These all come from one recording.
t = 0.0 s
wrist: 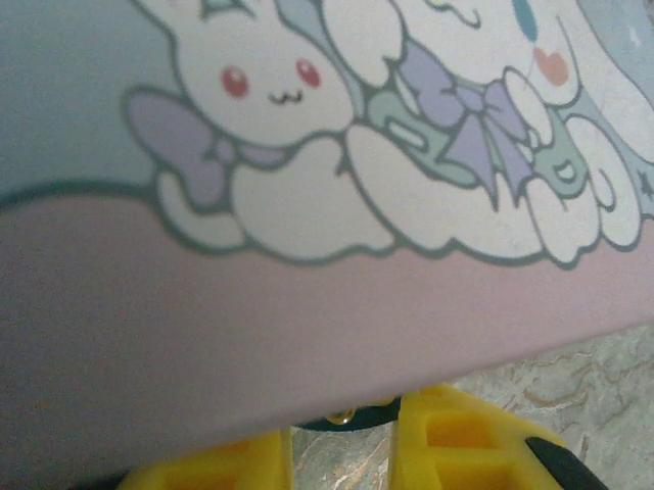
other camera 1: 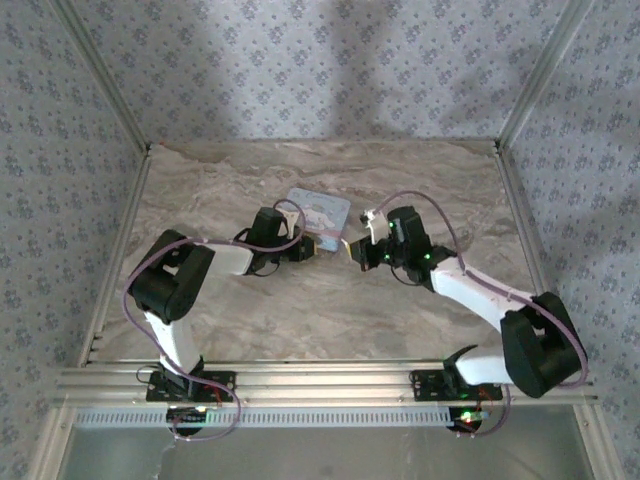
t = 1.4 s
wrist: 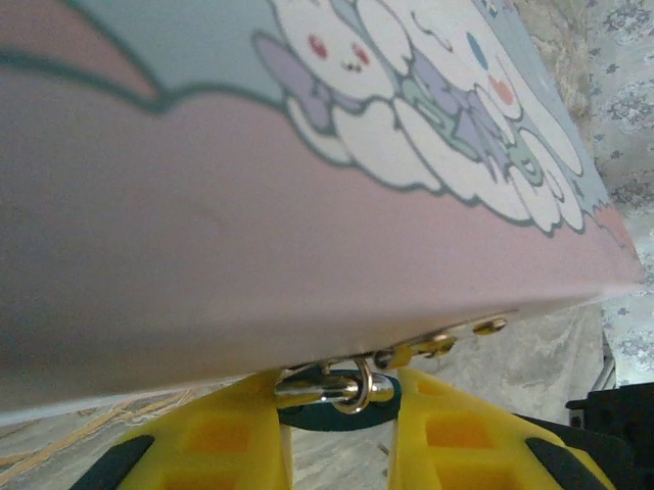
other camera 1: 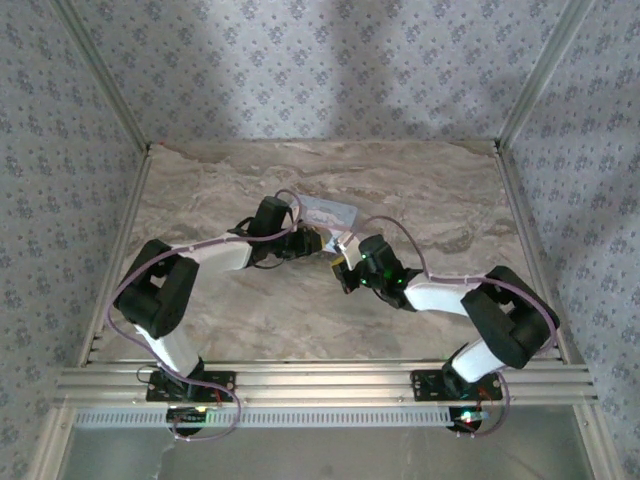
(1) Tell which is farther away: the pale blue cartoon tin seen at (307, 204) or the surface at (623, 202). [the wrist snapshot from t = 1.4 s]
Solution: The surface at (623, 202) is deeper.
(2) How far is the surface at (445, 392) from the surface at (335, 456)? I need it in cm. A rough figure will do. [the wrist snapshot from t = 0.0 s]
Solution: roughly 5 cm
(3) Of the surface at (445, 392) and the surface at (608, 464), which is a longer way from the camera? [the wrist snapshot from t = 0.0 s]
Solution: The surface at (608, 464), by depth.
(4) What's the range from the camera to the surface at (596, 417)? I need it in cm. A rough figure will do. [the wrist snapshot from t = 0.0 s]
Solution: About 19 cm from the camera.
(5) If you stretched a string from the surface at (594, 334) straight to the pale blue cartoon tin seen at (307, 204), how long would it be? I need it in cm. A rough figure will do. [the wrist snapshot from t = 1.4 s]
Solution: That's roughly 61 cm.
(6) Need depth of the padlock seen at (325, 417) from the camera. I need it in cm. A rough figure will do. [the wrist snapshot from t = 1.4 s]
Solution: Approximately 9 cm.
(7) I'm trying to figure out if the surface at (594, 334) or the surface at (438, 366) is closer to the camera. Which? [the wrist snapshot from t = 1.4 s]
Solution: It's the surface at (438, 366).
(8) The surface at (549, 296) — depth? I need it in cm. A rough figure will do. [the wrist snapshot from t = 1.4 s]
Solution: Estimated at 9 cm.
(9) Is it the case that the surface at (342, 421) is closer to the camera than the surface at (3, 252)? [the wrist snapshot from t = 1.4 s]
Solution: no
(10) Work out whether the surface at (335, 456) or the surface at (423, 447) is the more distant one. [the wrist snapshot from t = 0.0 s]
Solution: the surface at (335, 456)
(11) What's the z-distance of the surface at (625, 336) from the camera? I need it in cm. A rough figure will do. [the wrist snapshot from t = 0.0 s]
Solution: It's about 23 cm away.
